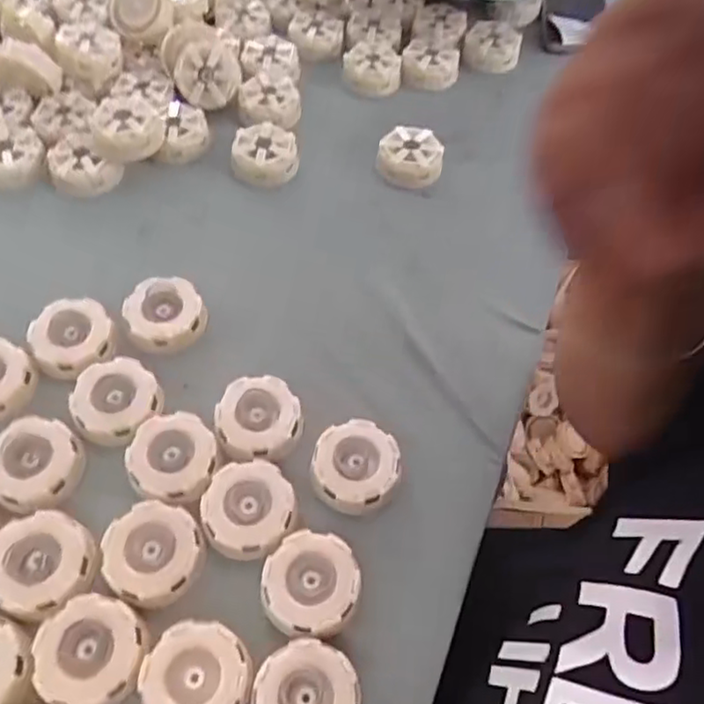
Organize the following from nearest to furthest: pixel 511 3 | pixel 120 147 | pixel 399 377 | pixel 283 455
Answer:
pixel 283 455
pixel 399 377
pixel 120 147
pixel 511 3

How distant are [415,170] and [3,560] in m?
0.449

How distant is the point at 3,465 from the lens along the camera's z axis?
1.401ft

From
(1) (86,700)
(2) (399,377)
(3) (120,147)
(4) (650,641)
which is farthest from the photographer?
(3) (120,147)

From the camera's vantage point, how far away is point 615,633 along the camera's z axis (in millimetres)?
293

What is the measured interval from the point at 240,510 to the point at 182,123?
0.364 meters

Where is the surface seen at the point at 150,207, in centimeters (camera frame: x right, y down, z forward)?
(-18.6, -13.3, 59.6)

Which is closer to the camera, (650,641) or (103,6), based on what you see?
(650,641)

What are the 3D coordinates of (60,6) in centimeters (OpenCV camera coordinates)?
(-28.3, -33.6, 62.9)

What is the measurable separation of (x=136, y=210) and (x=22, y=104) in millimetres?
144

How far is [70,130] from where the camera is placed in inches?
23.16

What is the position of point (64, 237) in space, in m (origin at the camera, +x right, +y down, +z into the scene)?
(-0.271, -0.108, 0.612)

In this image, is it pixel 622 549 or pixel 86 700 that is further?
pixel 86 700

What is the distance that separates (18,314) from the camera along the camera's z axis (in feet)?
2.163

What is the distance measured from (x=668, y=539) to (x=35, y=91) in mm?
631

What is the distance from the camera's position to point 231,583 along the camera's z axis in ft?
1.387

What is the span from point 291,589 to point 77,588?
13.3 cm

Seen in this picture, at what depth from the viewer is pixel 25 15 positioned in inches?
23.59

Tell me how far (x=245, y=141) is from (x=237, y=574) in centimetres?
38.2

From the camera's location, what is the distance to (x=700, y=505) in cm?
30.1

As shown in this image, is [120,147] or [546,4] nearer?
[120,147]

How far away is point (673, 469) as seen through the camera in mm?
327

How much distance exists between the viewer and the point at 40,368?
48.6 centimetres
